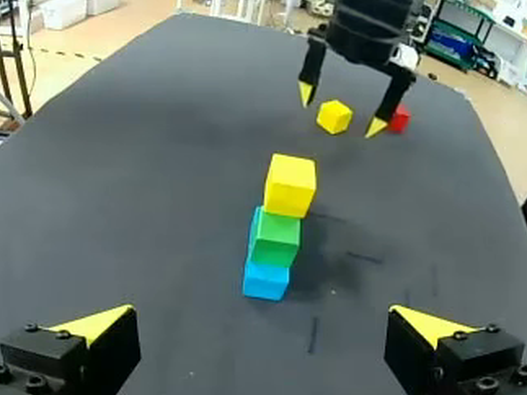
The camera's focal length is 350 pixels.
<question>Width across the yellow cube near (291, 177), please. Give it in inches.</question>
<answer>approximately 1.3 inches</answer>
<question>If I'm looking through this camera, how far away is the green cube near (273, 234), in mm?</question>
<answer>approximately 233 millimeters</answer>
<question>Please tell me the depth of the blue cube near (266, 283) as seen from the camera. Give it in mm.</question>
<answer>approximately 245 millimeters</answer>
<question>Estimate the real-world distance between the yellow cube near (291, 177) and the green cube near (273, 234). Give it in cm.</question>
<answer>approximately 4.0 centimeters</answer>
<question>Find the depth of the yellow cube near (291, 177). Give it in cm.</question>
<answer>approximately 23.1 centimeters</answer>
